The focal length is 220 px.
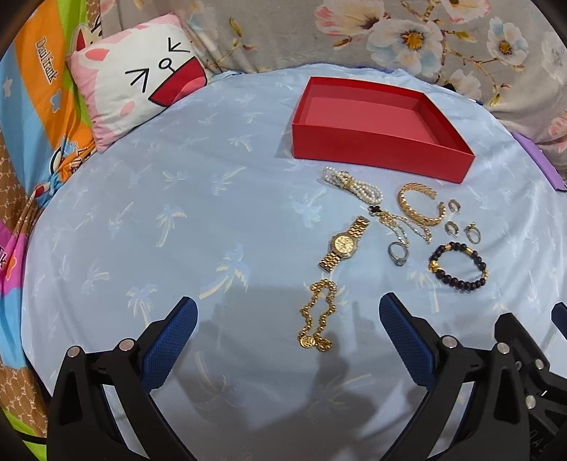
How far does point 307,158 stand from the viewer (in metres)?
0.27

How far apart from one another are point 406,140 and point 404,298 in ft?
0.57

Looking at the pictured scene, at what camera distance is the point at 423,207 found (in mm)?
212

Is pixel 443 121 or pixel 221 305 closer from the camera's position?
pixel 221 305

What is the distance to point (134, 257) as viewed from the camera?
0.645 feet

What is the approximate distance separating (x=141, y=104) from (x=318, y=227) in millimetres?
503

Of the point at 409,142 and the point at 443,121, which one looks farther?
the point at 443,121

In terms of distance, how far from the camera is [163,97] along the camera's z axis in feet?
1.37

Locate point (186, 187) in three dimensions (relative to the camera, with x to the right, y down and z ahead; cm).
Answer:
(-11.9, -5.3, 25.4)

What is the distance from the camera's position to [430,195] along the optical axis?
0.729ft

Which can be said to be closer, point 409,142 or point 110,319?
point 110,319

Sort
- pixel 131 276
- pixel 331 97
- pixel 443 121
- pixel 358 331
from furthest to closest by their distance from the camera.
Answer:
1. pixel 331 97
2. pixel 443 121
3. pixel 131 276
4. pixel 358 331

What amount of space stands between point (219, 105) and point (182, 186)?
10.55 inches

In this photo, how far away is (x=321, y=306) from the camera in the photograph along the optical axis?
0.16 meters

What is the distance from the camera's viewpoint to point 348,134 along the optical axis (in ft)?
0.75

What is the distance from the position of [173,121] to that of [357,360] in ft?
1.66

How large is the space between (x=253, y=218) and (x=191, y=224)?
66 millimetres

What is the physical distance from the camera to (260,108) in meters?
0.38

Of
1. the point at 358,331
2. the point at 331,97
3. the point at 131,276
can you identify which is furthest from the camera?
the point at 331,97

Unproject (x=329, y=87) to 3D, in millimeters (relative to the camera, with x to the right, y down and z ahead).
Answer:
(92, -291, 381)

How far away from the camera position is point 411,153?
0.733 ft

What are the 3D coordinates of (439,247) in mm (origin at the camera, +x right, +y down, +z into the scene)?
(150, 16, 178)

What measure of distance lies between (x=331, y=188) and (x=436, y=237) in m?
0.12
